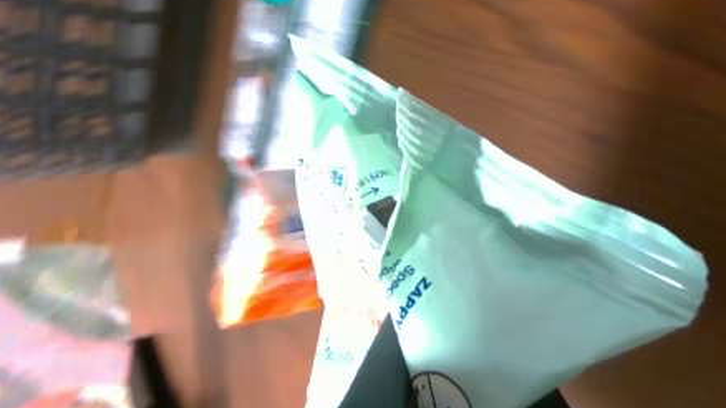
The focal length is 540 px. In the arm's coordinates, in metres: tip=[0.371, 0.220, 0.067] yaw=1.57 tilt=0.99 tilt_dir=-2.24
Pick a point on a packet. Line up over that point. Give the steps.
Packet: pixel (536, 281)
Spot straight below the gripper: (659, 304)
Gap right in the image ≈ 0.025 m, after correcting for the viewing angle (in raw pixels, the point is left of the landing spot)
Gap up in the image ≈ 0.015 m
Image right, in the arm's axes = (cos(yaw), sin(yaw)) = (cos(1.57), sin(1.57)) = (0.001, 1.000)
Image up, in the arm's axes = (-sin(yaw), cos(yaw)) = (-1.000, 0.001)
Move = gap right * image right + gap up * image up = 0.025 * (0.001, 1.000) + 0.015 * (-1.000, 0.001) = (-0.015, 0.025) m
New position = tip + move = (0.371, 0.220) + (-0.015, 0.025) = (0.356, 0.245) m
Distance to move = sqrt((-0.015)^2 + 0.025^2) = 0.029 m
Already lined up (within 0.02 m)? 0.029 >= 0.02, so no
